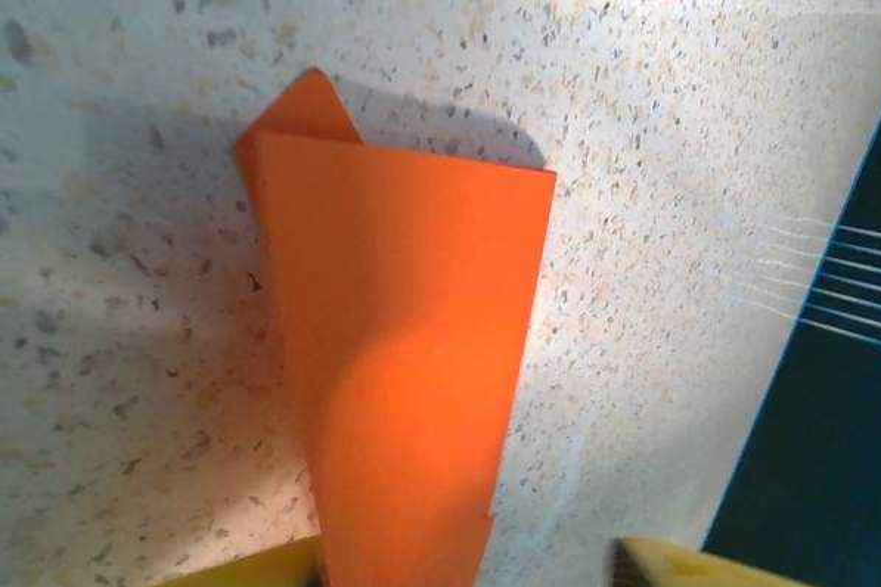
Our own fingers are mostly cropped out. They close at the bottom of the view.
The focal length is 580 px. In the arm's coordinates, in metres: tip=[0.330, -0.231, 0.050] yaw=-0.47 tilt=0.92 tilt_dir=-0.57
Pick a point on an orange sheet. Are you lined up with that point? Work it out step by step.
Orange sheet: pixel (405, 254)
Going straight down, the gripper lands at: (339, 471)
Error right in the image ≈ 0.022 m
Error up in the image ≈ 0.038 m
Image right, in the arm's axes = (cos(yaw), sin(yaw)) = (cos(-0.47), sin(-0.47)) = (0.892, -0.453)
Image up, in the arm's axes = (-sin(yaw), cos(yaw)) = (0.453, 0.892)
Move = error right · image right + error up · image up = 0.022 · (0.892, -0.453) + 0.038 · (0.453, 0.892) = (0.037, 0.024) m
Goal = tip + move = (0.330, -0.231) + (0.037, 0.024) = (0.367, -0.207) m
Length of the move = √(0.037² + 0.024²) = 0.044 m
Lined up (within 0.02 m)? 0.044 ≥ 0.02, so no
